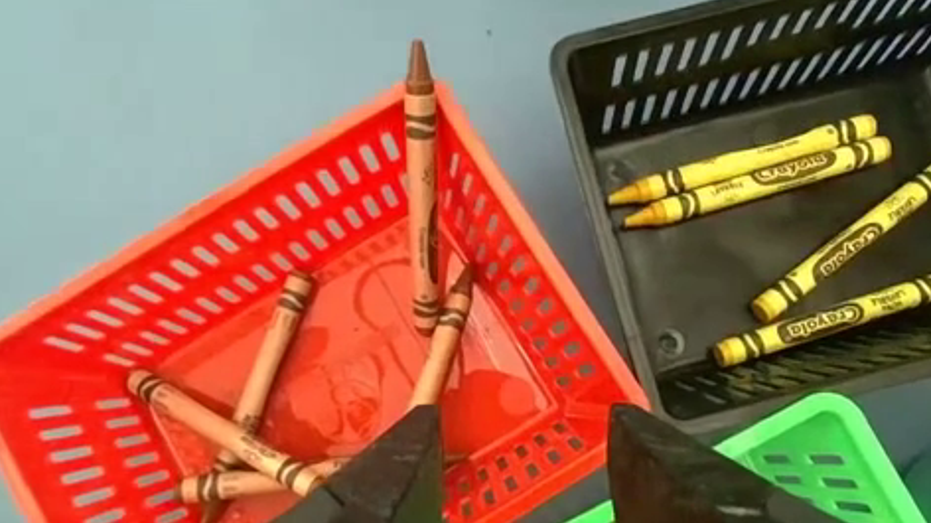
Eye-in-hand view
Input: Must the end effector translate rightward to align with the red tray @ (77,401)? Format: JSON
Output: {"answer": false}
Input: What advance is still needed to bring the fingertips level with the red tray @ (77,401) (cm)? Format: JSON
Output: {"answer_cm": 7.8}
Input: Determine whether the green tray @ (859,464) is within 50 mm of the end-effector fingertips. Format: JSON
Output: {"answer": false}
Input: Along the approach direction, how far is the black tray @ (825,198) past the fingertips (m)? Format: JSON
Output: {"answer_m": 0.124}
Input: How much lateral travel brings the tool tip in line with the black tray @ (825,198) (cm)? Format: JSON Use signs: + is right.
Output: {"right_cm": 11.3}
